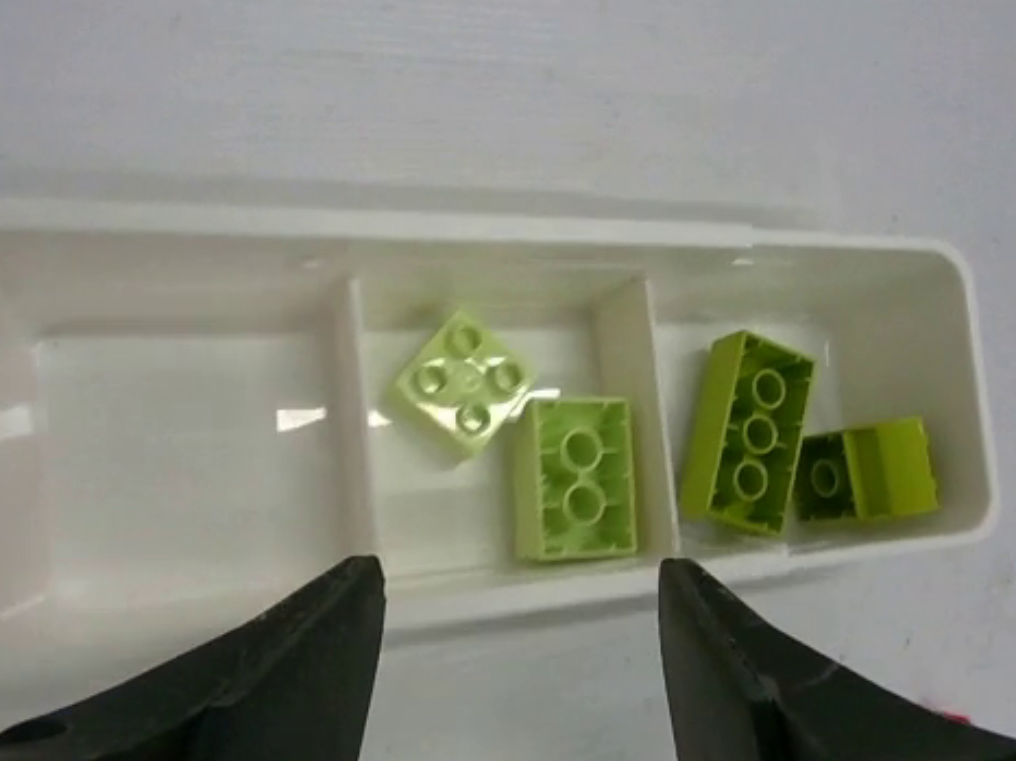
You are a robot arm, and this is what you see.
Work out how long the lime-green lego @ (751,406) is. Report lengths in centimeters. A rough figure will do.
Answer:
7 cm.
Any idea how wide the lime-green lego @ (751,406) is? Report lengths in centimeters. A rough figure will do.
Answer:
4 cm.
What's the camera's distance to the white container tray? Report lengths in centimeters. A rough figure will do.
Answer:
23 cm.
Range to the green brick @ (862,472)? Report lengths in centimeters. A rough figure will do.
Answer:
28 cm.
